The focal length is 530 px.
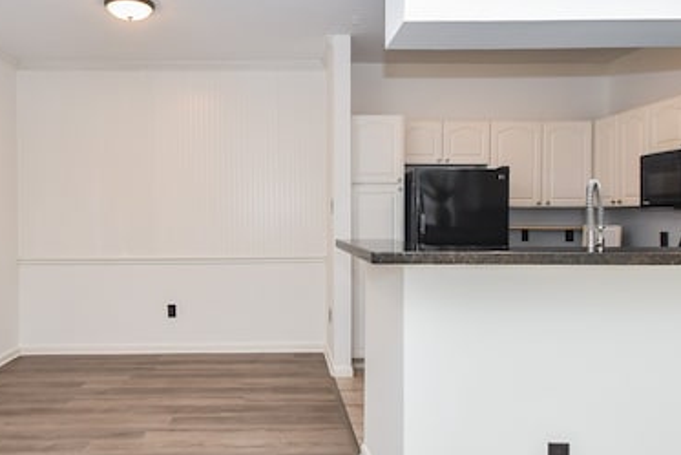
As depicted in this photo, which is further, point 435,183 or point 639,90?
point 639,90

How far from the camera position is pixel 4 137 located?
4046 mm

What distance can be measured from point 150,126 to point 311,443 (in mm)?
2928

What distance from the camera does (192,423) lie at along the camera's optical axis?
303 centimetres

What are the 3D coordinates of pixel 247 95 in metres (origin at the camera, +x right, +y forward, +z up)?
(-0.82, 4.43, 1.14)

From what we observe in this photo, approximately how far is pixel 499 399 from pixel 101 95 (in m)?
3.96

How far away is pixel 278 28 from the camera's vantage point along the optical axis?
363 centimetres

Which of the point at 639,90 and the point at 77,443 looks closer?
the point at 77,443

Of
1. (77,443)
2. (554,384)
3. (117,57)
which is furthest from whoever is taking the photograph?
(117,57)

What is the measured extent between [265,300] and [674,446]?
3.18 meters

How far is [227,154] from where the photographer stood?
175 inches

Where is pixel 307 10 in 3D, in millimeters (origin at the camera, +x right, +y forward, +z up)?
(-221, 3320, 1401)

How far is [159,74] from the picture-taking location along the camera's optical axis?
171 inches

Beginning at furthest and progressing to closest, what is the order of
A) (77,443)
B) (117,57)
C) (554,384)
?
(117,57), (77,443), (554,384)

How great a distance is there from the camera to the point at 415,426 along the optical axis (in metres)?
1.87

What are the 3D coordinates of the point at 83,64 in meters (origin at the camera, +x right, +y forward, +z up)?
(-2.21, 4.26, 1.39)

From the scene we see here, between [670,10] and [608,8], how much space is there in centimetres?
21

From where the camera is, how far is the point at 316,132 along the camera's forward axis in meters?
4.53

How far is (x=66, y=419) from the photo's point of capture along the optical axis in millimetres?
3033

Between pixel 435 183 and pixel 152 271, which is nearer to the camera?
pixel 435 183

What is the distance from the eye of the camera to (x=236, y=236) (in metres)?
4.51

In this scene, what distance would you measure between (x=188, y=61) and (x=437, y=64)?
219cm

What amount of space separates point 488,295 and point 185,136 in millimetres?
3310
